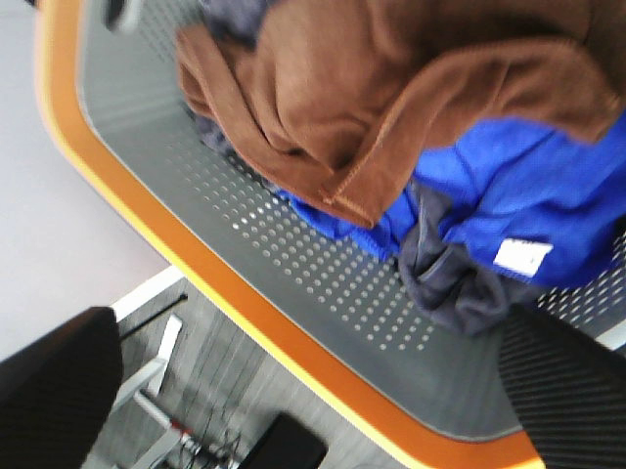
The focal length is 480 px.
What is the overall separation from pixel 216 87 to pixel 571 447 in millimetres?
307

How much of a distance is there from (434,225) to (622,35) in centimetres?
16.1

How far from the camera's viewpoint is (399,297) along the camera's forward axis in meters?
0.363

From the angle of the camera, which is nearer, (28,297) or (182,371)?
(28,297)

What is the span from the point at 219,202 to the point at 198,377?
169.5 centimetres

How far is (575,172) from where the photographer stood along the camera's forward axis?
0.282m

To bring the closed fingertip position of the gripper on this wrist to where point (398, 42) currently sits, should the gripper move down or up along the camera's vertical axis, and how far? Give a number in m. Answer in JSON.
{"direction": "up", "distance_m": 0.134}

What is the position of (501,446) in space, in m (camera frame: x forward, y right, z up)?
(0.256, 0.100, -0.123)

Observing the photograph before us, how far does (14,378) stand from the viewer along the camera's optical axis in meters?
0.083

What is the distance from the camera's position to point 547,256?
0.309 meters

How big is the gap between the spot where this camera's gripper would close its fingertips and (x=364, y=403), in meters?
0.177

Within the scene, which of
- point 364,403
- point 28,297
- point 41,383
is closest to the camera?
point 41,383

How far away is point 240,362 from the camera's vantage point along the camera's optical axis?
1689 millimetres

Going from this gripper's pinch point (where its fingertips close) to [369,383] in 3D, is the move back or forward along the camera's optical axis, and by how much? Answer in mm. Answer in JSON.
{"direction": "forward", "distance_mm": 168}

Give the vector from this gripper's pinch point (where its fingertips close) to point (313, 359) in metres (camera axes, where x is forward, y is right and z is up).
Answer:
(0.168, 0.002, -0.055)

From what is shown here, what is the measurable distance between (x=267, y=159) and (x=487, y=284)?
0.178 meters

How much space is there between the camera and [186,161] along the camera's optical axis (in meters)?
0.383

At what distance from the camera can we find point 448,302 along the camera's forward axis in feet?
1.138

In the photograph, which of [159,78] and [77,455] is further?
[159,78]

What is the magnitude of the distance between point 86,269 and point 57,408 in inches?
12.15

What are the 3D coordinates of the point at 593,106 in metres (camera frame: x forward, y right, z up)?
(0.263, 0.152, 0.058)

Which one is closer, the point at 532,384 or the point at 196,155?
the point at 532,384

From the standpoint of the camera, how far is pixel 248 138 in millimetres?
346

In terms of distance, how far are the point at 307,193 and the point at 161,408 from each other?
210.2cm

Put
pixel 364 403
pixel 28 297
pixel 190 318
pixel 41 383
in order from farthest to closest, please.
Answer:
pixel 190 318, pixel 28 297, pixel 364 403, pixel 41 383

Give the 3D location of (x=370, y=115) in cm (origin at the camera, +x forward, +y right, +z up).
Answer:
(32.7, 4.0, 6.6)

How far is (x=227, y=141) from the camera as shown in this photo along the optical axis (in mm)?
396
